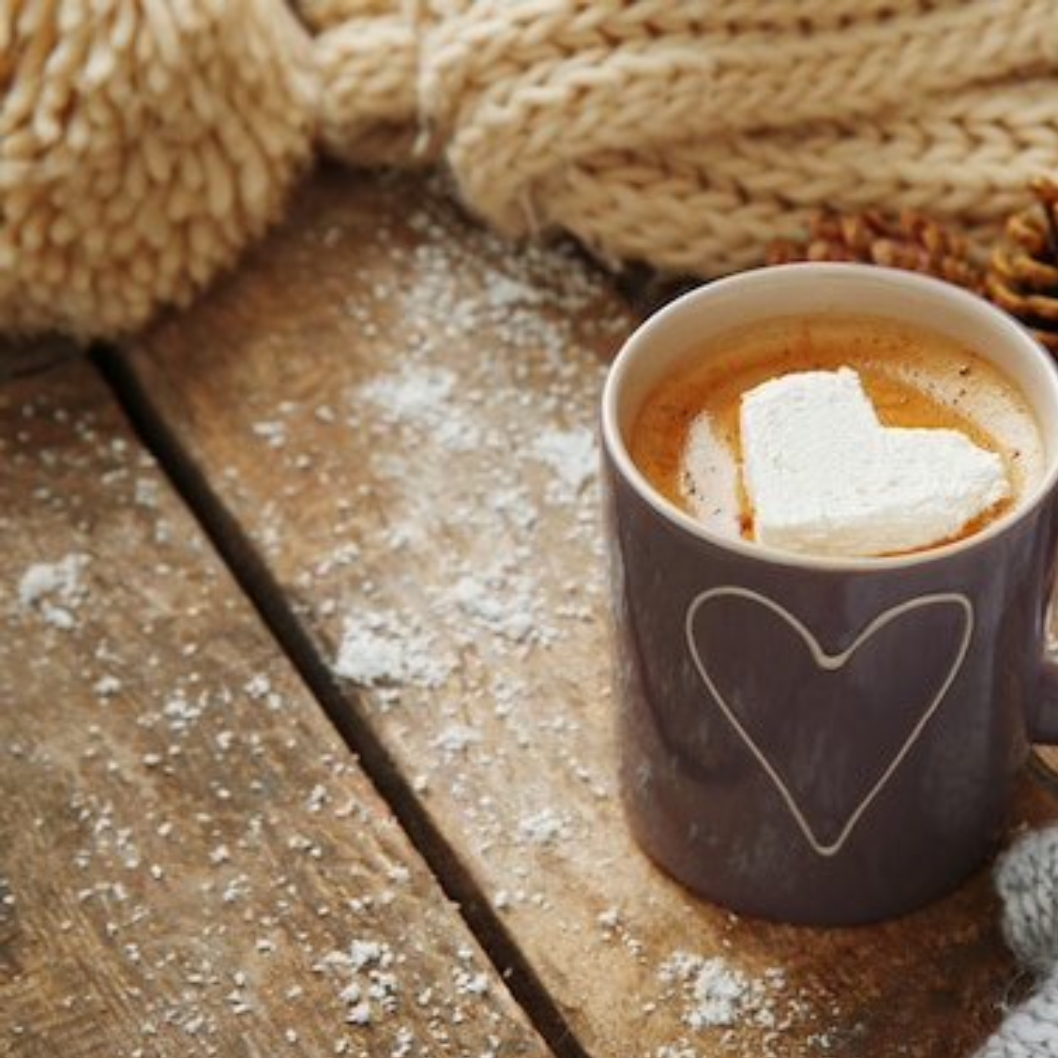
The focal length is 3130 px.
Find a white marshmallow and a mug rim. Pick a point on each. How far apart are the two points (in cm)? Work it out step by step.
White marshmallow: pixel (856, 471), depth ~ 55.1 cm
Mug rim: pixel (842, 285), depth ~ 58.7 cm
Difference in the image plane ~ 3.6 cm
Depth difference = 58.7 - 55.1 = 3.6 cm
Total distance = sqrt(difference in the image plane**2 + depth difference**2) = sqrt(3.6**2 + 3.6**2) = 5.1 cm
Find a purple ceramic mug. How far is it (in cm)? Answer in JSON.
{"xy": [879, 654], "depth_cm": 54.4}
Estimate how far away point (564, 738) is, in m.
0.622
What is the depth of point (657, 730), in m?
0.574
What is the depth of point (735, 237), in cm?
68.9
